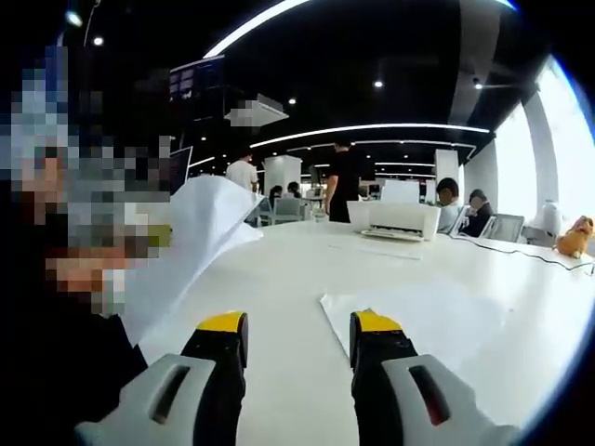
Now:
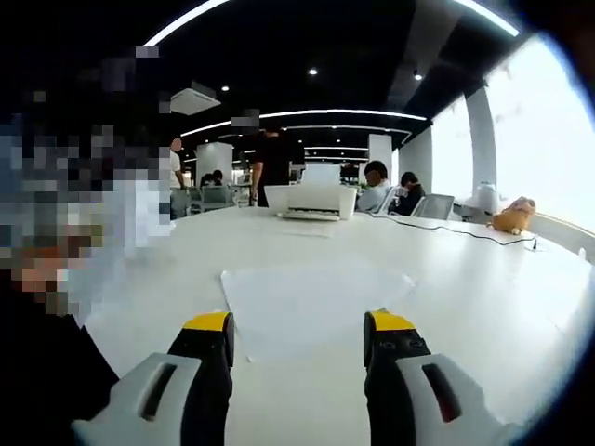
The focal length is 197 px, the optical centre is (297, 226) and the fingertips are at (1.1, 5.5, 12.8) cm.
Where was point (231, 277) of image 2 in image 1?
[332, 300]
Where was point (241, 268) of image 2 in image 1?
[340, 291]
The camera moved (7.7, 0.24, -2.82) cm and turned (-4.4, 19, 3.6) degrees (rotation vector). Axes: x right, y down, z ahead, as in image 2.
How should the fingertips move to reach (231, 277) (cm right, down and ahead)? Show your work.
In image 1: (332, 300)
Lens distortion: too large to triangulate
Estimated depth ≈ 31.8 cm
Right of the camera ≈ -11.4 cm
Down from the camera ≈ 8.8 cm
From the fingertips = (right, down, depth) - fingertips = (-11.4, 8.8, 31.8) - (1.1, 5.5, 12.8) = (-12.5, 3.3, 19.0) cm
Would the fingertips close on that exact spot? no
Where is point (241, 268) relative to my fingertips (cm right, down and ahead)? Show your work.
In image 1: (340, 291)
Lens distortion: too large to triangulate
Estimated depth ≈ 35.5 cm
Right of the camera ≈ -10.7 cm
Down from the camera ≈ 8.1 cm
From the fingertips = (right, down, depth) - fingertips = (-10.7, 8.1, 35.5) - (1.1, 5.5, 12.8) = (-11.8, 2.6, 22.7) cm
Would the fingertips close on that exact spot? no
